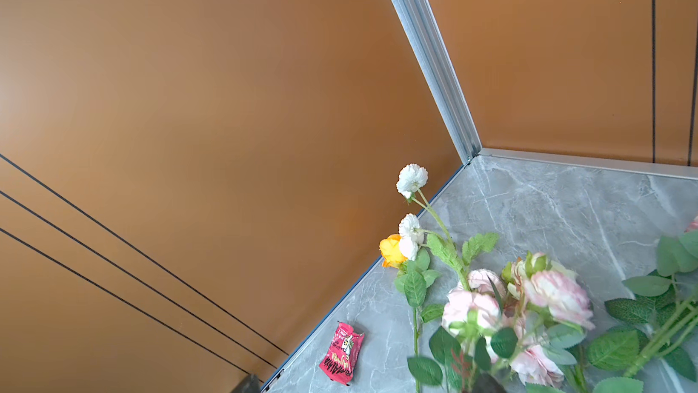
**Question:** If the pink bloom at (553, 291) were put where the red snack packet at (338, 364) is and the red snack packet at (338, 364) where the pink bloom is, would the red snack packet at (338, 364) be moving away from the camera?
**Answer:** no

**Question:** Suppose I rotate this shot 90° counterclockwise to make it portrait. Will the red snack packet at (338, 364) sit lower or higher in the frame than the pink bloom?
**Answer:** lower

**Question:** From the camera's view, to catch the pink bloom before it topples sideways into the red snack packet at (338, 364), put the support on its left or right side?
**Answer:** left

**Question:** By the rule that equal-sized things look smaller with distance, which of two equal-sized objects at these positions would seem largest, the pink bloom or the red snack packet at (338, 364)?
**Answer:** the pink bloom

